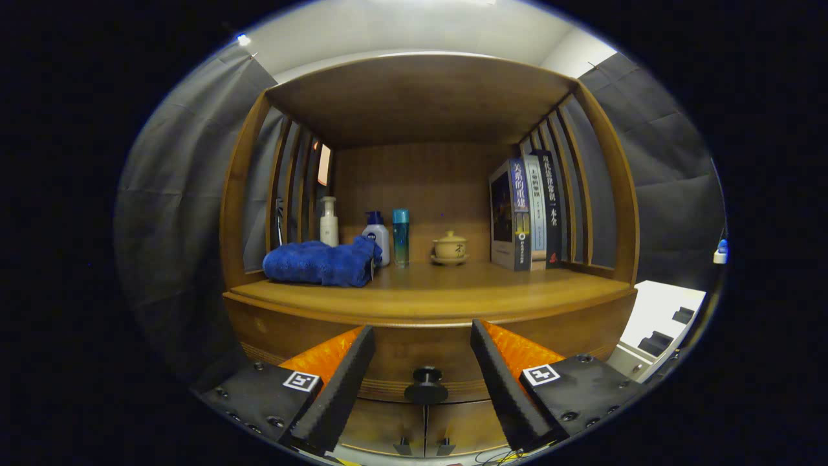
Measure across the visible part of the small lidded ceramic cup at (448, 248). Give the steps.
Real size: about 7.8 cm
Opposite edges: (431, 248), (466, 248)
Size in pixels = 466 - 431 = 35 px
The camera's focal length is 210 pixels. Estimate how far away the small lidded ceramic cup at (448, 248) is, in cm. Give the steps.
Depth = focal length * real size / size in pixels = 210 * 7.8 / 35 = 46.8 cm
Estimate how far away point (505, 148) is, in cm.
52.5
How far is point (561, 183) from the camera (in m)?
0.34
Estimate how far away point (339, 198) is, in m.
0.55
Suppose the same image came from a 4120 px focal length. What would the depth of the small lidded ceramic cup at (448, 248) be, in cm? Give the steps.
Depth = focal length * real size / size in pixels = 4120 * 7.8 / 35 = 918.2 cm
